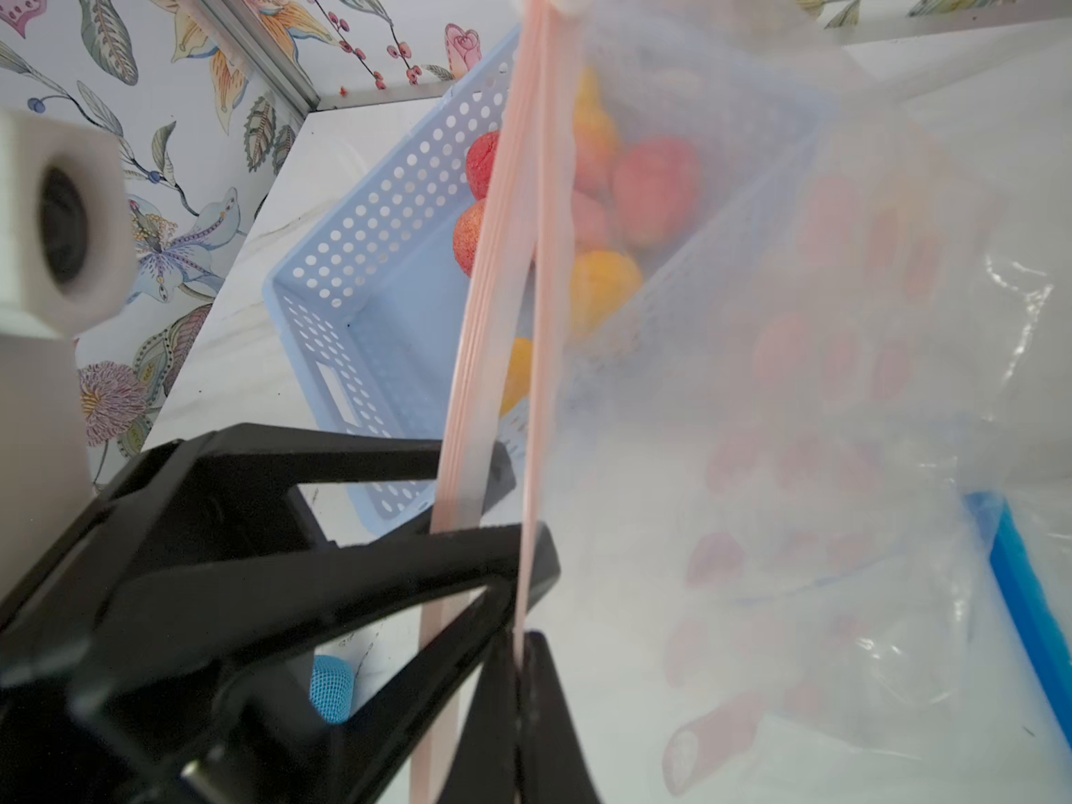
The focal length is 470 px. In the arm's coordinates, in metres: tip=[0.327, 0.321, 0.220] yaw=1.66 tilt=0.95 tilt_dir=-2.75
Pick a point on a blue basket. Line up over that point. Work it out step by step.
Blue basket: pixel (365, 290)
Going straight down, the gripper lands at: (652, 639)
Offset right in the image ≈ -0.226 m
Offset up in the image ≈ 0.270 m
Image right, in the arm's axes = (cos(yaw), sin(yaw)) = (cos(1.66), sin(1.66)) = (-0.089, 0.996)
Image up, in the arm's axes = (-sin(yaw), cos(yaw)) = (-0.996, -0.089)
Move = offset right × image right + offset up × image up = -0.226 × (-0.089, 0.996) + 0.270 × (-0.996, -0.089) = (-0.249, -0.249) m
Target = tip + move = (0.327, 0.321) + (-0.249, -0.249) = (0.078, 0.072) m
Distance to move = √((-0.249)² + (-0.249)²) = 0.352 m
Already lined up (within 0.02 m)? 0.352 ≥ 0.02, so no
